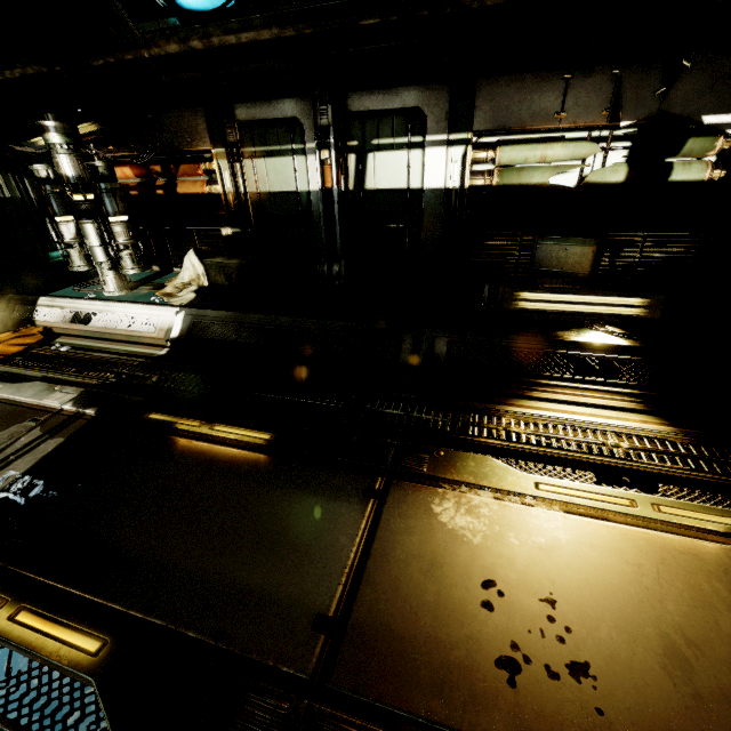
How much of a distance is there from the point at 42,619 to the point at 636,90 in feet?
23.0

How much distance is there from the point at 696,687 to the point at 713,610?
0.47 meters

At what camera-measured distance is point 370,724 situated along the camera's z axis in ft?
5.20

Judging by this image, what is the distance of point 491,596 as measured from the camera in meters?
2.07

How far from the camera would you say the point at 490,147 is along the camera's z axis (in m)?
4.86

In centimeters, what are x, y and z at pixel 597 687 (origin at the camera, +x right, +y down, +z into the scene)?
(108, 150, 170)

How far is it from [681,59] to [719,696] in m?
5.61

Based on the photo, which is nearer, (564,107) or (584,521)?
(584,521)

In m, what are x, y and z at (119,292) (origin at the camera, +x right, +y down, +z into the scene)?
(-4.04, -1.19, 6.00)

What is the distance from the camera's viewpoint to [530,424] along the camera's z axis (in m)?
3.38

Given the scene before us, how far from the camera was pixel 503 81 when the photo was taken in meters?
4.50

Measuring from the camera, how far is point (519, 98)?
14.9ft

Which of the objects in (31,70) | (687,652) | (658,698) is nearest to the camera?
(658,698)

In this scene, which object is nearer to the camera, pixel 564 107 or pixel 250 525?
pixel 250 525

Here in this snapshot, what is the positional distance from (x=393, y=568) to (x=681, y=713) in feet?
4.61

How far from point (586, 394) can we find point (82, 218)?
7157mm

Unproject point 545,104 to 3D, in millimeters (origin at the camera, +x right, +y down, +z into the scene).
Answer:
(2205, -3199, 4480)

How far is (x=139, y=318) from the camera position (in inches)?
216

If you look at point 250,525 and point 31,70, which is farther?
point 31,70

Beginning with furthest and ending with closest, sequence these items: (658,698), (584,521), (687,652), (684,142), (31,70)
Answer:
(31,70) > (684,142) > (584,521) > (687,652) > (658,698)

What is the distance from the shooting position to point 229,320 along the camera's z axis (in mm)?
5074

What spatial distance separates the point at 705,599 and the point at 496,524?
43.8 inches

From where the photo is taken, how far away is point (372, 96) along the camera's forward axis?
4.96m
